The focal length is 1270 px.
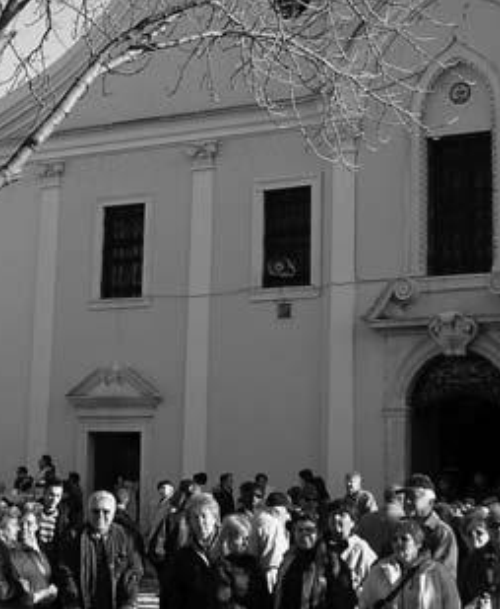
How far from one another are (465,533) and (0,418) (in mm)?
14774

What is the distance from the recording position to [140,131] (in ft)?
75.7

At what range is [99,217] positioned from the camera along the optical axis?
76.5ft

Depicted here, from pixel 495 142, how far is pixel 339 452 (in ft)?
18.0

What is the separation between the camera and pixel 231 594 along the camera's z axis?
8.49m

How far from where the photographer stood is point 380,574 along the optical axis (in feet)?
26.2

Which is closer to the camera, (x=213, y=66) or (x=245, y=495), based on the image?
(x=245, y=495)

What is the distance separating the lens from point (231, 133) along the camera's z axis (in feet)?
73.2

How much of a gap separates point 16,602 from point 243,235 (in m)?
14.0

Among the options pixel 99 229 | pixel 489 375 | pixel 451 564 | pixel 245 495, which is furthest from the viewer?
pixel 99 229

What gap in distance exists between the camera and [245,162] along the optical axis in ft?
72.8

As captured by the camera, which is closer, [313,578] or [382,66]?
[313,578]

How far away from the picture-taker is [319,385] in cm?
2085

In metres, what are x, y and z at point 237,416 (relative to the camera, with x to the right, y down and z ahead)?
(-0.22, 1.89, 21.39)

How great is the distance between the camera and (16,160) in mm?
11405

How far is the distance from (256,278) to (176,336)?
1.78m

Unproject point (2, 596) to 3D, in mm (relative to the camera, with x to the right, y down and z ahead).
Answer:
(-1629, 1920, 8389)

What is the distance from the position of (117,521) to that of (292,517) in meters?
2.90

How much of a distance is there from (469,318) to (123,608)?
1163 centimetres

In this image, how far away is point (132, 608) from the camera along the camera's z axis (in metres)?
8.92

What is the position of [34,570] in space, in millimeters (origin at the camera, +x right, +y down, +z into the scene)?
(-1467, 1806, 8655)

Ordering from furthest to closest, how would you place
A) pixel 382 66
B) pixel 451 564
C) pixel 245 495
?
pixel 245 495 → pixel 382 66 → pixel 451 564
